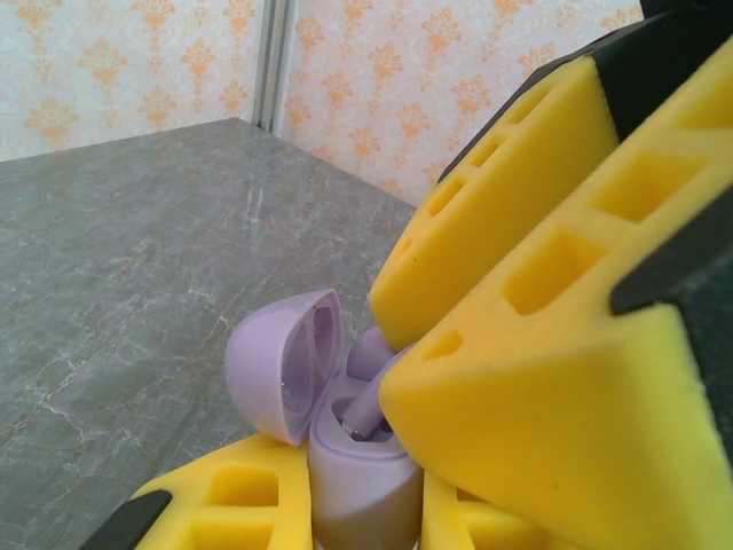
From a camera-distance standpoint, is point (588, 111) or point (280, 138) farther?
point (280, 138)

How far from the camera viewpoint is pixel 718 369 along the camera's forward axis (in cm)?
3.2

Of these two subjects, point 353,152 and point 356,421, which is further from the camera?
point 353,152

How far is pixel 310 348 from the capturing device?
8.8cm

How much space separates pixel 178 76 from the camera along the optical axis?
2.089 feet

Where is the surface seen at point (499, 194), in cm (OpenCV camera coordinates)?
(2.6, -1.5, 8.5)

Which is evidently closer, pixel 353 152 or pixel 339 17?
pixel 339 17

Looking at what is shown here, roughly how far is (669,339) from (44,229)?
1.677 feet

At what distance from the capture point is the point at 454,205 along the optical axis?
0.085 metres

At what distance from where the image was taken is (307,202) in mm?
591

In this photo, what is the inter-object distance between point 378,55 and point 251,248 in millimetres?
374

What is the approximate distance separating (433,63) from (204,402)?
0.535 m

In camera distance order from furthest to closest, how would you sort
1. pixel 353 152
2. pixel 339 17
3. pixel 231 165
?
pixel 353 152
pixel 339 17
pixel 231 165

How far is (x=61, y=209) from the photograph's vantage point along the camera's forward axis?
1.497ft

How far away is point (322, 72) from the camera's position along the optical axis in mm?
724

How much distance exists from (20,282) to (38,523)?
0.210 metres

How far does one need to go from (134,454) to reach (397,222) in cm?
42.1

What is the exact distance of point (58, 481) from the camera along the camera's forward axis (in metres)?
0.258

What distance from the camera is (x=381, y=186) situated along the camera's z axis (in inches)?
29.40

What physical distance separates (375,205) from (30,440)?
18.38 inches

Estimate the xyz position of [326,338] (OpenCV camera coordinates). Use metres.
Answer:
(-0.008, 0.014, 0.102)

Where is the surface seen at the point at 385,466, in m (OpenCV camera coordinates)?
(0.004, 0.028, 0.067)

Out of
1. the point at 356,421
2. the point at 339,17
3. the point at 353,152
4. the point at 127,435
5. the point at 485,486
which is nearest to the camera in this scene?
the point at 485,486
